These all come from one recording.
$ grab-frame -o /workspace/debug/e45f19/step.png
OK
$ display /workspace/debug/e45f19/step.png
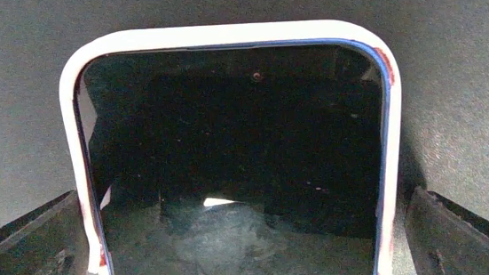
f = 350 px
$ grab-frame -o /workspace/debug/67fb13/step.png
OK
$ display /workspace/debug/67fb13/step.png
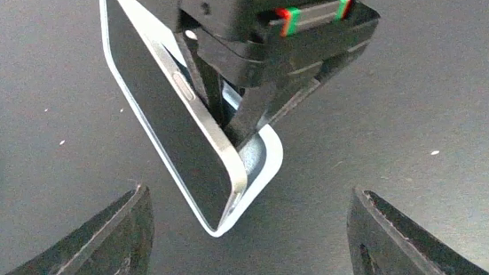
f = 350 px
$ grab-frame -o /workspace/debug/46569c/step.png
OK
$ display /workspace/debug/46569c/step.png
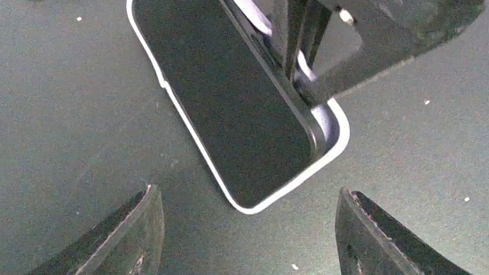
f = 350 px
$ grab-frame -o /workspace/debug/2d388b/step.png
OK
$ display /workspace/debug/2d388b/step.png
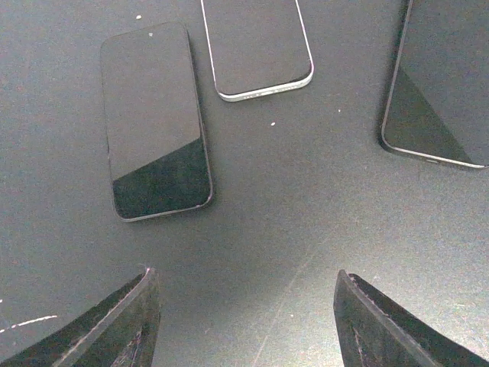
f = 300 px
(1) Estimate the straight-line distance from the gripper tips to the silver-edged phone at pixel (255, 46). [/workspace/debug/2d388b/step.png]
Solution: 186 mm
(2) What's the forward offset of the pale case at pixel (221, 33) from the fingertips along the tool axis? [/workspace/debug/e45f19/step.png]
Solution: 8 mm
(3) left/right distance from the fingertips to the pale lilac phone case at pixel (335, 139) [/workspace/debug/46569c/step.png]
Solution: right: 35 mm
